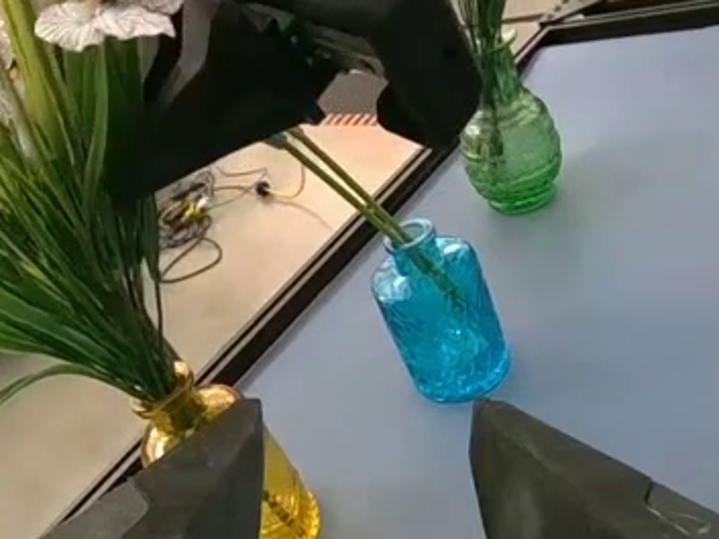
[request] Who's closer to the camera, the spot at 335,251 or the spot at 186,444?
[reply] The spot at 186,444
[request] Is the spot at 589,265 or is the spot at 133,285 the farther one from the camera?
[reply] The spot at 589,265
[request] What's the distance to the spot at 220,206 from the camera position? [centimeters] Roughly is fine.
[reply] 293cm
